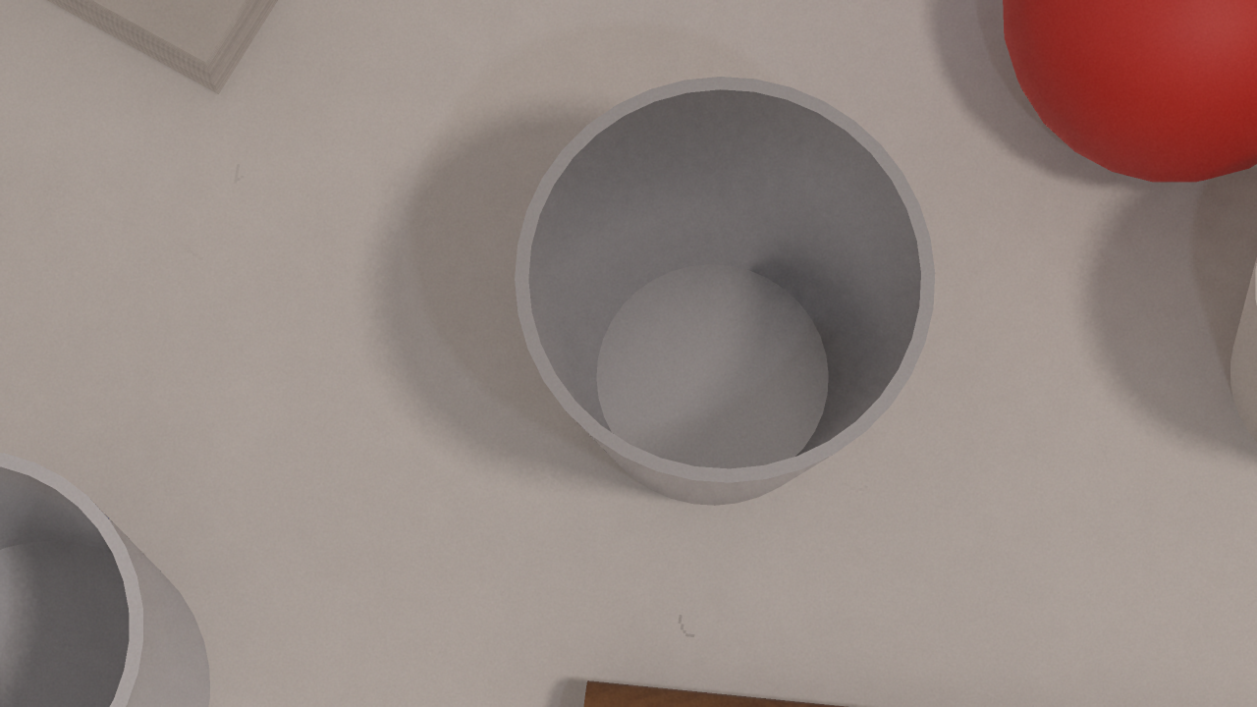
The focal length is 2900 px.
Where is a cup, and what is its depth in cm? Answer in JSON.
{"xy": [724, 285], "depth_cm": 72.0}
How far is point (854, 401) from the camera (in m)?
0.664
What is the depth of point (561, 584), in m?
0.707
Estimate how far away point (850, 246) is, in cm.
66.9
